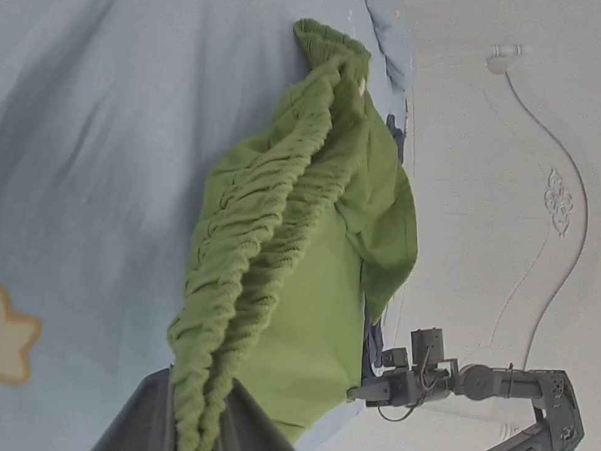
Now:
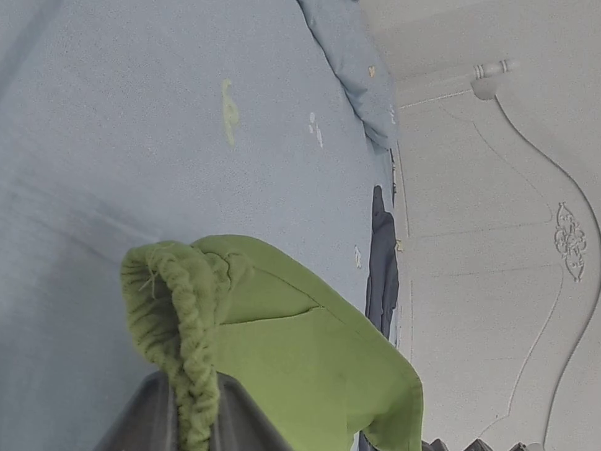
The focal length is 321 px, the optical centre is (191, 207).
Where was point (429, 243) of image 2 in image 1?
[429, 184]
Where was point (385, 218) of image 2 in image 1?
[397, 133]
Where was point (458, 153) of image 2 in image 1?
[465, 114]
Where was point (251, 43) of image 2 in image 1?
out of view
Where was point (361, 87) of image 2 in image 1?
[387, 23]
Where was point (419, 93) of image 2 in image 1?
[438, 60]
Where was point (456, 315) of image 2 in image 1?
[447, 248]
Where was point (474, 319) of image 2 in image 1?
[463, 254]
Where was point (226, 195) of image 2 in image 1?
[304, 2]
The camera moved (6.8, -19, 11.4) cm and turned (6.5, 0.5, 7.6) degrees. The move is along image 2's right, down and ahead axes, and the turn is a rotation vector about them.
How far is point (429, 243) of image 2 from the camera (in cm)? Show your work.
In image 1: (429, 184)
Lens distortion: too large to triangulate
Depth by eye ≈ 86.0 cm
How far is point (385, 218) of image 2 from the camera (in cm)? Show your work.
In image 1: (397, 133)
Lens distortion: too large to triangulate
Depth by eye ≈ 60.0 cm
